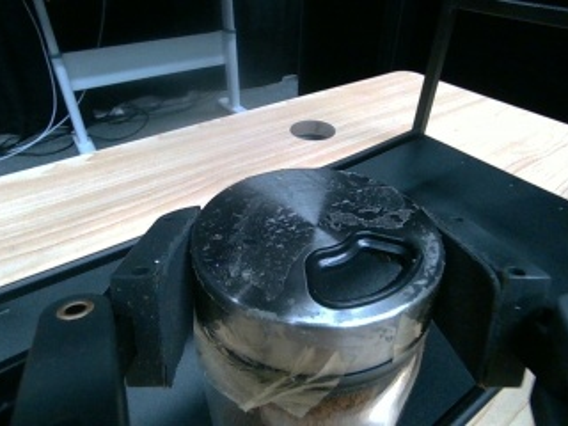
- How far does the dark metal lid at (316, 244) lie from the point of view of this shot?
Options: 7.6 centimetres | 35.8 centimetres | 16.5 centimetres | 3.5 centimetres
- 7.6 centimetres
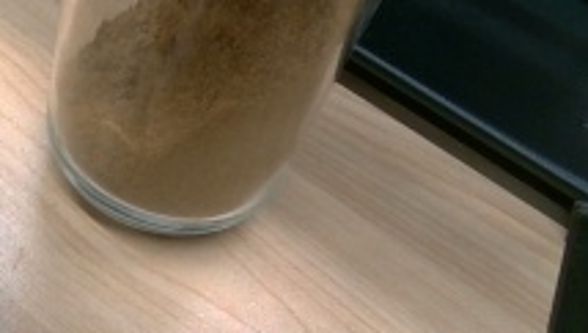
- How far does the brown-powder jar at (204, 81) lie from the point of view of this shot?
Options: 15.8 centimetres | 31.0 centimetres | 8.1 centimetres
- 8.1 centimetres
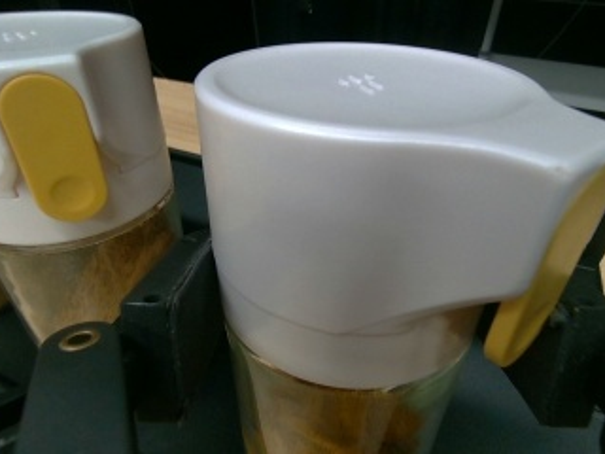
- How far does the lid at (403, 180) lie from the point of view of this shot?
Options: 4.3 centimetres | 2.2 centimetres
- 4.3 centimetres
